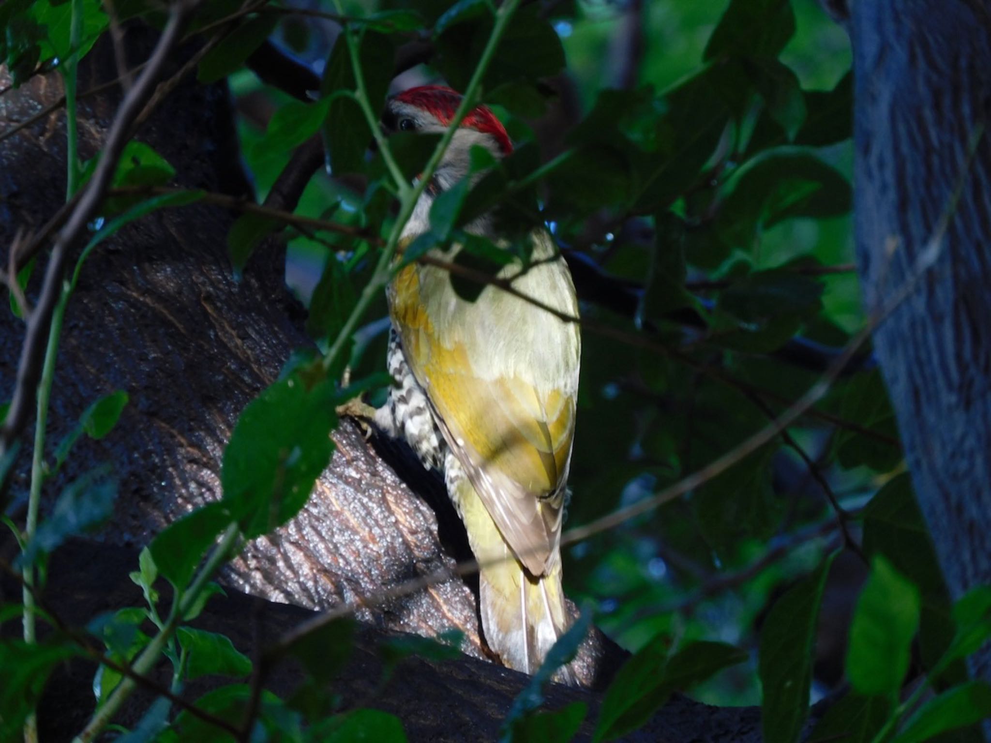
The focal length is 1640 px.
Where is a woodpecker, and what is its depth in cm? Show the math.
Position in the image: (488, 393)
Opposite edges: (434, 85), (533, 670)
Apparent size = sqrt((533 - 434)^2 + (670 - 85)^2) = 593 px
Actual size: about 29.3 cm
Distance = focal length * actual size / apparent size = 1640 * 29.3 / 593 = 81.0 cm
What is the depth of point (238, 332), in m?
0.680
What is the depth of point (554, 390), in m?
0.811
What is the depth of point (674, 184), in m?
0.715
